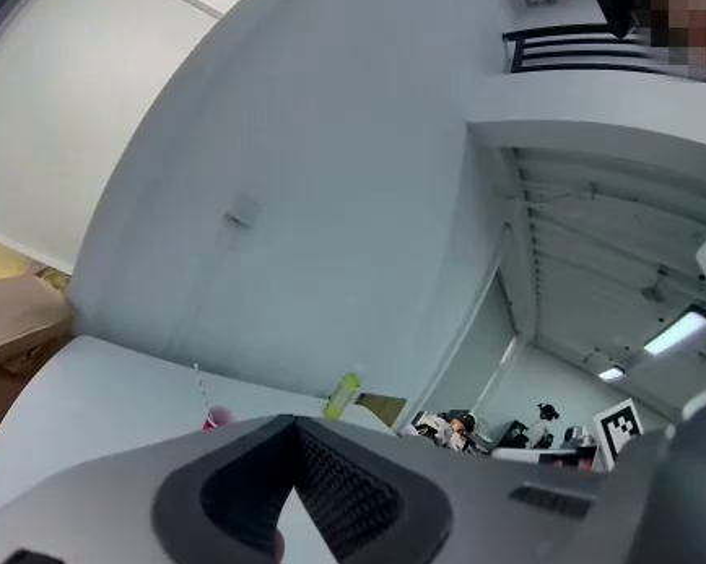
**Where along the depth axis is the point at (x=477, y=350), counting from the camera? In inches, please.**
It's roughly 145 inches from the lens.

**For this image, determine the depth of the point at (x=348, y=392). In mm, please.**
Around 785 millimetres.

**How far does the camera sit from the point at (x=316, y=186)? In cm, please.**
81 centimetres or so.

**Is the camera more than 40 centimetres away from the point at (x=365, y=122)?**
Yep.

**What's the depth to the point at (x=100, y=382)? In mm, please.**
Estimated at 305 millimetres.

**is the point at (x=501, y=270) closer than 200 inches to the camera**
Yep.

